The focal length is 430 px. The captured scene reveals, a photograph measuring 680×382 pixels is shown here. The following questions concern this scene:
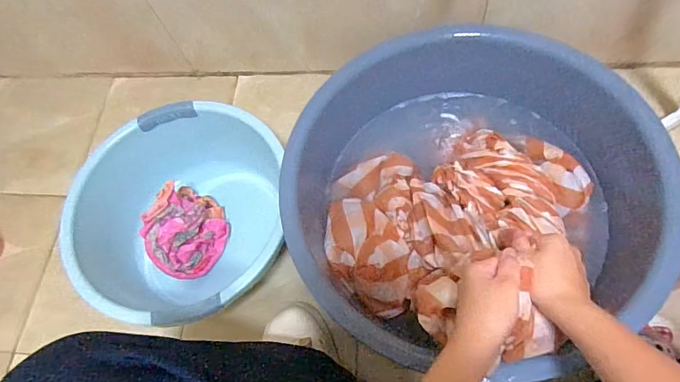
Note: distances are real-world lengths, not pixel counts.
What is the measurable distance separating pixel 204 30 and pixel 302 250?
536 millimetres

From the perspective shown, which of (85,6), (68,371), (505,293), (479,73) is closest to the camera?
(68,371)

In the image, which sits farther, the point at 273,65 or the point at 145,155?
the point at 273,65

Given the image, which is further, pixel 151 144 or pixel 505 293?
pixel 151 144

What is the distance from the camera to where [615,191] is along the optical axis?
1.976 ft

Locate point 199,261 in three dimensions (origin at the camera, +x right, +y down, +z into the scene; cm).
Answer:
(-23.9, 12.0, 73.2)

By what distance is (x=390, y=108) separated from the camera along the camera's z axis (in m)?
0.76

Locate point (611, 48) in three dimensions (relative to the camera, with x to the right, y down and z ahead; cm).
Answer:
(49.1, -25.7, 77.5)

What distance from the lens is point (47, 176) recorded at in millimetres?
905

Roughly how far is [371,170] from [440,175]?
0.12 metres

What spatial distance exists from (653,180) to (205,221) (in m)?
0.66

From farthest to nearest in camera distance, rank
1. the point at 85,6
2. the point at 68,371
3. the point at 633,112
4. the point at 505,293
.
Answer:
1. the point at 85,6
2. the point at 633,112
3. the point at 505,293
4. the point at 68,371

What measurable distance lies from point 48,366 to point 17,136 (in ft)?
2.71

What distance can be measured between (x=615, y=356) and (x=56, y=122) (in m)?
1.06

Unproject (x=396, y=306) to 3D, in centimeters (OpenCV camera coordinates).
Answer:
(8.0, 16.4, 60.7)

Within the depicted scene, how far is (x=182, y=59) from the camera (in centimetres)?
91.9

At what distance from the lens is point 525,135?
0.70 meters

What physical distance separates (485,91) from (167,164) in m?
0.57

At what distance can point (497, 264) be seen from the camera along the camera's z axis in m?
0.43

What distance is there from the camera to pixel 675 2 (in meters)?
0.68

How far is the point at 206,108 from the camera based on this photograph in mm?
728

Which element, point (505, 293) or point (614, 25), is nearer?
point (505, 293)

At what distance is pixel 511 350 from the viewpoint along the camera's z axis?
1.480 feet
